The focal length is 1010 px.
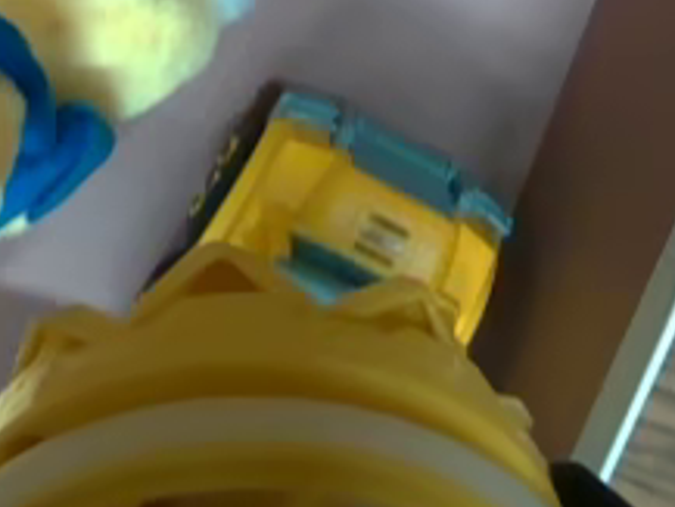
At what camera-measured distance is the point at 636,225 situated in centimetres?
16.6

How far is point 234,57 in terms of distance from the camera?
22.6 centimetres

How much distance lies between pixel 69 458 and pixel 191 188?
0.171m

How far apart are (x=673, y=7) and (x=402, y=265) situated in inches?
2.68

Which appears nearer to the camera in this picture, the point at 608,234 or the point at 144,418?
the point at 144,418

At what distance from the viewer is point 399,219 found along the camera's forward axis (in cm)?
20.2

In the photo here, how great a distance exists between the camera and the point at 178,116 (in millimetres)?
230

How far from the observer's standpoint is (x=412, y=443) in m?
0.072

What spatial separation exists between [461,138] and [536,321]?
52 mm

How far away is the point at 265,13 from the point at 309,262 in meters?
0.062

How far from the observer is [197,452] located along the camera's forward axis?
68 millimetres

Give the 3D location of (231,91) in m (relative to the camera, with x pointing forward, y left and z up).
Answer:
(0.228, 0.024, 0.037)

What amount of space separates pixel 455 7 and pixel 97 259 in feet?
0.338

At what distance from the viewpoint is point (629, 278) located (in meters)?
0.163

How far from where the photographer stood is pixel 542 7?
22.5 cm

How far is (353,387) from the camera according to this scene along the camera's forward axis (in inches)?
2.97

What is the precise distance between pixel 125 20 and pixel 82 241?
0.078 metres

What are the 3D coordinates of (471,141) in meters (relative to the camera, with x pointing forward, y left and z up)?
(0.235, -0.030, 0.026)

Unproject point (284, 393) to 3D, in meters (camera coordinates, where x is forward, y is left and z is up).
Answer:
(0.076, 0.004, -0.010)
